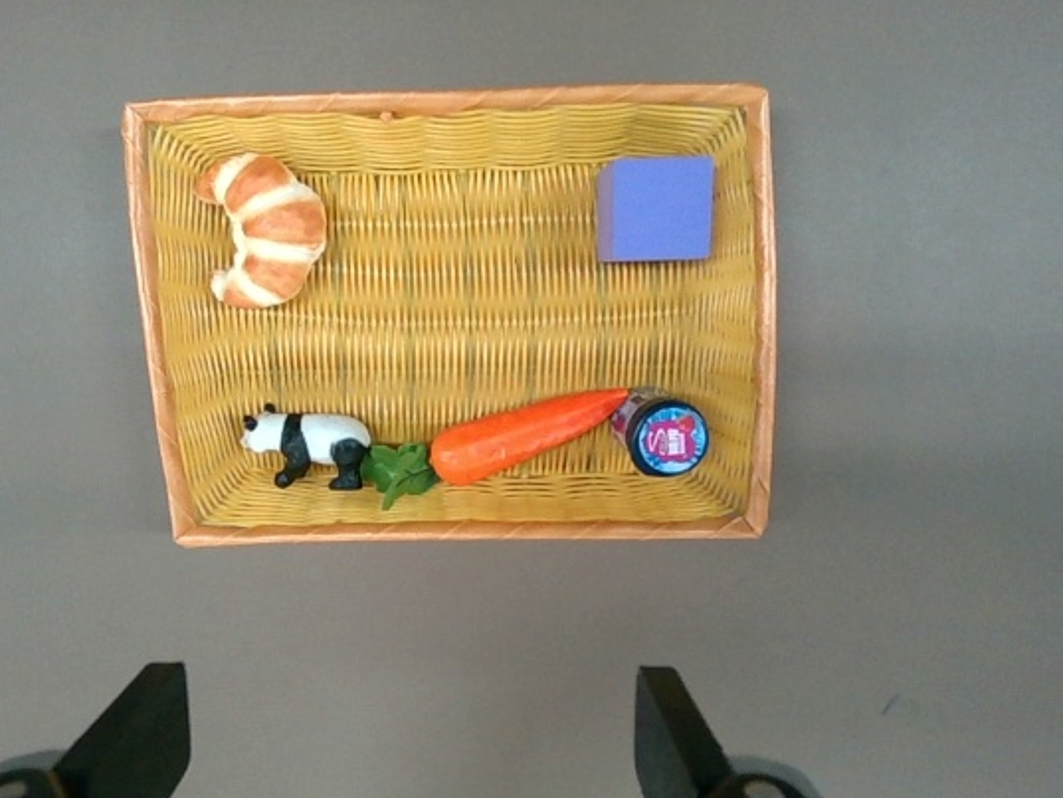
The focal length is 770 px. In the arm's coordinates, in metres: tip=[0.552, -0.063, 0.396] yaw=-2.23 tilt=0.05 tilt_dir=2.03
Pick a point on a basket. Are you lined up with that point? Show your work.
Basket: pixel (460, 299)
Where the gripper would land: (456, 443)
Error right in the image ~ 0.004 m
Error up in the image ~ 0.097 m
Image right, in the arm's axes = (cos(yaw), sin(yaw)) = (cos(-2.23), sin(-2.23)) = (-0.612, -0.790)
Image up, in the arm's axes = (-sin(yaw), cos(yaw)) = (0.790, -0.612)
Move = error right * image right + error up * image up = 0.004 * (-0.612, -0.790) + 0.097 * (0.790, -0.612) = (0.074, -0.063) m
Goal = tip + move = (0.552, -0.063) + (0.074, -0.063) = (0.626, -0.126) m
Distance to move = sqrt(0.074**2 + (-0.063)**2) = 0.097 m
Lined up (within 0.02 m)? 0.097 >= 0.02, so no
